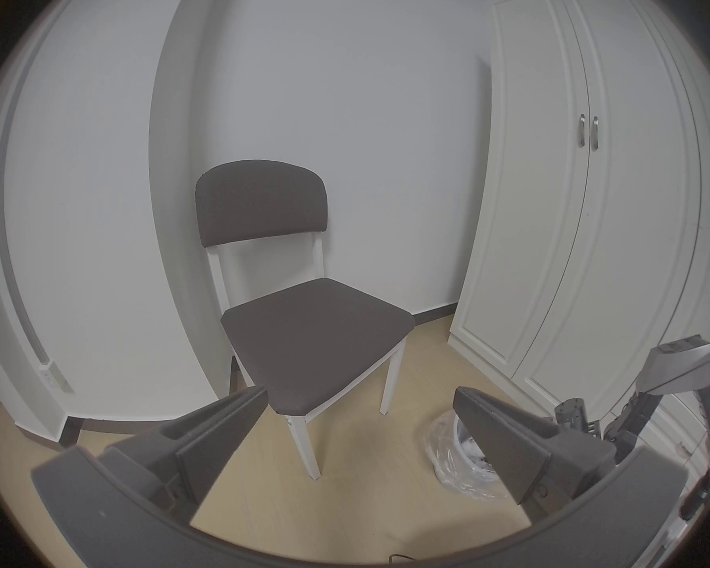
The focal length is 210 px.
The point at (345, 267) sits 860 mm from the camera.
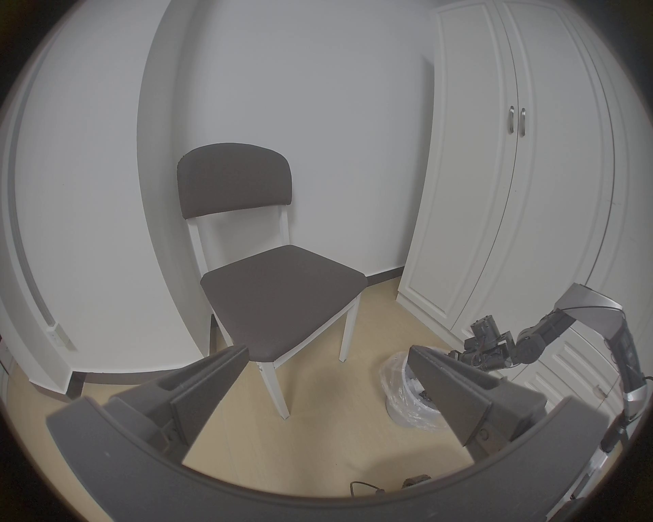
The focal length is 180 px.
The point at (204, 152) sits 373 mm from the camera.
